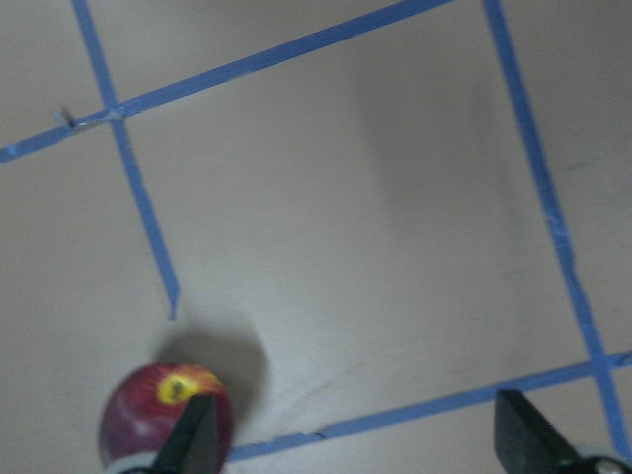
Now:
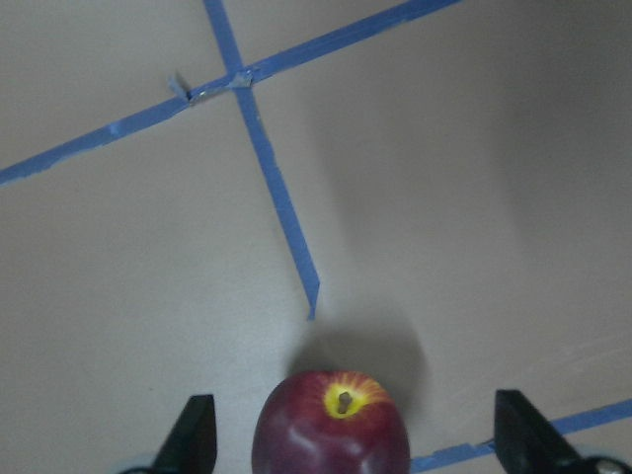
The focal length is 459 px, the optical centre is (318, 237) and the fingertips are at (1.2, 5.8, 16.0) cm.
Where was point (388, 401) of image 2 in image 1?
[216, 391]
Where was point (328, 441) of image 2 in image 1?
[157, 422]
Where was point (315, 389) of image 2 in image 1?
[152, 378]
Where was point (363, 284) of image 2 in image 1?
[216, 292]
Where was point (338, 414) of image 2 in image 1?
[168, 399]
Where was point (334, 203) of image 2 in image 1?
[192, 221]
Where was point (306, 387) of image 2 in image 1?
[145, 376]
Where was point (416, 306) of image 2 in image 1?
[259, 312]
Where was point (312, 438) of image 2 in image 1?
[140, 419]
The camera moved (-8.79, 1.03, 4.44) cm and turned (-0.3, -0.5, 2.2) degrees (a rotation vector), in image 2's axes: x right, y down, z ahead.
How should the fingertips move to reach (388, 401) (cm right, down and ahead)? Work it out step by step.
In image 1: (216, 391)
Lens distortion: small
With the camera's turn undone = (216, 391) rotated by (0.3, 0.5, -2.2) degrees = (226, 392)
Parallax in x = 226 - 388 = -162 px
Pixels from centre = 226 - 318 = -92 px
Depth = (focal length · move right - pixels from centre · move ahead) / parallax = (459 · (-8.79) - (-92) · 4.44) / (-162) = (-4034.61 - (-408.48)) / (-162) = -3626.13 / (-162) = 22.4 cm
Right of the camera = (x - centre x) · depth / focal length = (388 - 318) · 22.4 / 459 = 3.4 cm
Down from the camera = (y - centre y) · depth / focal length = (401 - 237) · 22.4 / 459 = 8.0 cm
From the fingertips = (right, down, depth) - fingertips = (3.4, 8.0, 22.4) - (1.2, 5.8, 16.0) = (2.2, 2.2, 6.4) cm
Between the fingers? no
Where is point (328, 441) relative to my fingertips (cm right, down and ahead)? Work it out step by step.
In image 1: (157, 422)
Lens distortion: small
With the camera's turn undone = (157, 422) rotated by (0.3, 0.5, -2.2) degrees = (169, 425)
Parallax in x = 169 - 328 = -159 px
Pixels from centre = 169 - 318 = -149 px
Depth = (focal length · move right - pixels from centre · move ahead) / parallax = (459 · (-8.79) - (-149) · 4.44) / (-159) = (-4034.61 - (-661.56)) / (-159) = -3373.05 / (-159) = 21.2 cm
Right of the camera = (x - centre x) · depth / focal length = (328 - 318) · 21.2 / 459 = 0.5 cm
Down from the camera = (y - centre y) · depth / focal length = (441 - 237) · 21.2 / 459 = 9.4 cm
From the fingertips = (right, down, depth) - fingertips = (0.5, 9.4, 21.2) - (1.2, 5.8, 16.0) = (-0.7, 3.6, 5.2) cm
Between the fingers? no
